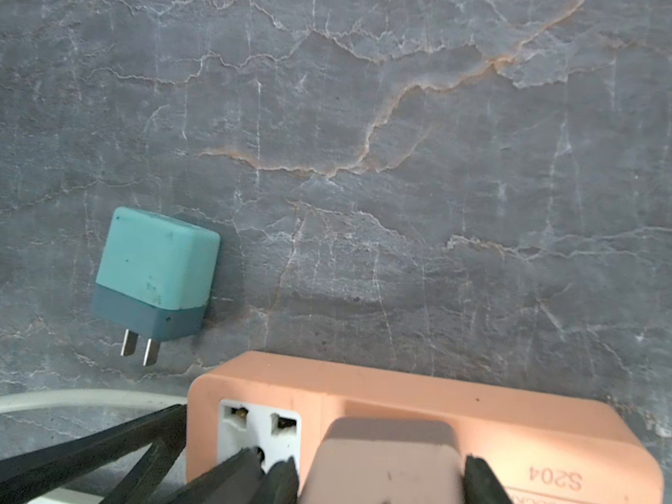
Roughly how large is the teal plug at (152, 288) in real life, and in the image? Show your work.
Physical span ≈ 4.7 cm
Edge pixels: (140, 335), (171, 218)
Span in the image = √((171 - 140)² + (335 - 218)²) = 121 px
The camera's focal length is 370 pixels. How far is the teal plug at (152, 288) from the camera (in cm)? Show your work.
Distance = focal length · physical span / span in the image = 370 · 4.7 / 121 = 14.4 cm
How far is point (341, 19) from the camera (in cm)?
16.0
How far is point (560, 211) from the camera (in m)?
0.140
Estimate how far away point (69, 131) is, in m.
0.196
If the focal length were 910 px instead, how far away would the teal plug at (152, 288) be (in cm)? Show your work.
Distance = focal length · physical span / span in the image = 910 · 4.7 / 121 = 35.3 cm
